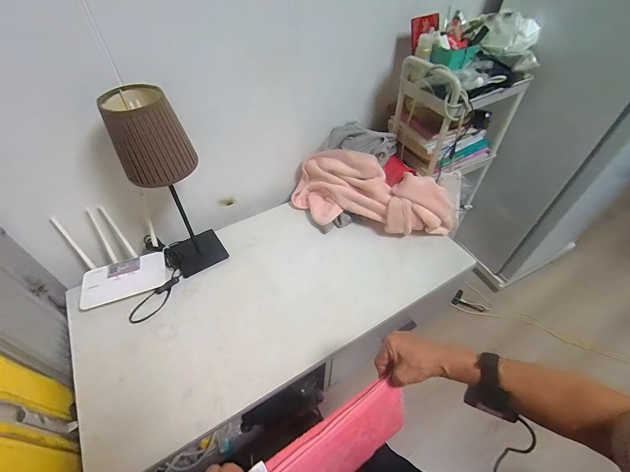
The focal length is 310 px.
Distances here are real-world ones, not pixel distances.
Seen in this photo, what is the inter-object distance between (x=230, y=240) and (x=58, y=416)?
1.761 ft

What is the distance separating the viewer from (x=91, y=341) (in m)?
0.715

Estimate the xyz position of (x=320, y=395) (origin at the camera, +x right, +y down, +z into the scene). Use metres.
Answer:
(0.016, 0.473, 0.927)

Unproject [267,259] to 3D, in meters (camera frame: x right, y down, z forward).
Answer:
(-0.137, 0.067, 0.898)

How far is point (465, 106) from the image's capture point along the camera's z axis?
31.30 inches

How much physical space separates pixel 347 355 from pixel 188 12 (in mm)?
1106

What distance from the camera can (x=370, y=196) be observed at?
3.121ft

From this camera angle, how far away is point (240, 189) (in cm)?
103.9

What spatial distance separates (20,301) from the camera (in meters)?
0.635

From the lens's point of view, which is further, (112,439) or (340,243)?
(340,243)

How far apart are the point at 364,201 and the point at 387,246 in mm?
154

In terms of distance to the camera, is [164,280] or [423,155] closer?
[164,280]

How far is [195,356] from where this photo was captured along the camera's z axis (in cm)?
70.5

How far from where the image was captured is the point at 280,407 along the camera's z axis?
2.948 feet

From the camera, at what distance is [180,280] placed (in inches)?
33.18

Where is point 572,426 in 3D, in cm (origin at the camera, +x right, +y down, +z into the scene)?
(30.9, 22.9, 37.5)

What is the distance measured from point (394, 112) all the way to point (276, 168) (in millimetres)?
423

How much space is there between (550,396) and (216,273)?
747 mm

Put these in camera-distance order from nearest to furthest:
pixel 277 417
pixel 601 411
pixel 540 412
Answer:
1. pixel 601 411
2. pixel 540 412
3. pixel 277 417

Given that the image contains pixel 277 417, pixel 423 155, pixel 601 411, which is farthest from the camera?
pixel 423 155

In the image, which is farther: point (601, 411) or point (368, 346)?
point (368, 346)

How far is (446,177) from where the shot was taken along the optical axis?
938 millimetres

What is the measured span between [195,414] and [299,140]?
0.777 meters
